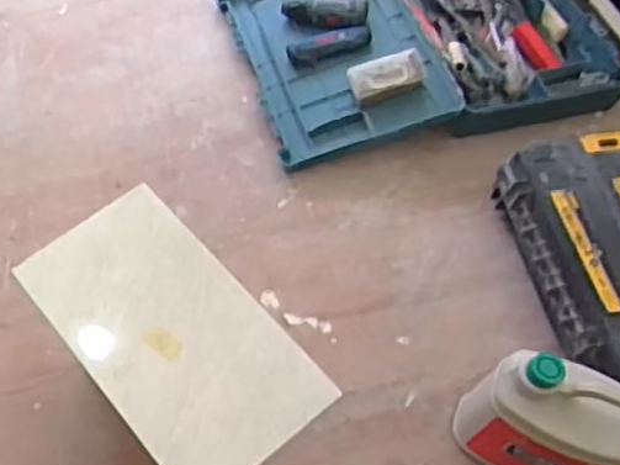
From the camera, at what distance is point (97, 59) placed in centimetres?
138.1

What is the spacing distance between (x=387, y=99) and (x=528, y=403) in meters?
0.60

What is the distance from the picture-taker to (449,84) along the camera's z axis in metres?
1.33

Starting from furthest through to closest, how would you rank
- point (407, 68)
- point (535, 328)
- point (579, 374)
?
point (407, 68)
point (535, 328)
point (579, 374)

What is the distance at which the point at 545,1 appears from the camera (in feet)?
5.04

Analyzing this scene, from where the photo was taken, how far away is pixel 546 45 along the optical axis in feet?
4.90

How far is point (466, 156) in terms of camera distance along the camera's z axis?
1351mm

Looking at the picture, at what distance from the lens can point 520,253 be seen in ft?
4.13

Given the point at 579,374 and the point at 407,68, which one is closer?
the point at 579,374

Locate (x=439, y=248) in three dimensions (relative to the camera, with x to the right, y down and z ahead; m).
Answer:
(0.200, 0.027, 1.281)

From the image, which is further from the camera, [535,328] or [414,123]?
[414,123]

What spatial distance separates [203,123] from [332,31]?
0.31 meters

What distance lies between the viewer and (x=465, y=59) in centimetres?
140.8

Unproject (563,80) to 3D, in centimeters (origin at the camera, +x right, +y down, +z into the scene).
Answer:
(44.0, -27.8, 146.3)

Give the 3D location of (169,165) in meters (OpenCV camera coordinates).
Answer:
(-0.260, -0.123, 1.287)

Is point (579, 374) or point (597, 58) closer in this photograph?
point (579, 374)

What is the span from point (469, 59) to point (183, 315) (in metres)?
0.86

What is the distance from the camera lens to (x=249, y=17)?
4.793 ft

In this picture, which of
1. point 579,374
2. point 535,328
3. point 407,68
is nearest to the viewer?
point 579,374

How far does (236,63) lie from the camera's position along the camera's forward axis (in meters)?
1.42

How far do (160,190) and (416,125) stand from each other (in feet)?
1.51

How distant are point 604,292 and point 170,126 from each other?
29.26 inches

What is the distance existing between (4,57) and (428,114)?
82.1cm
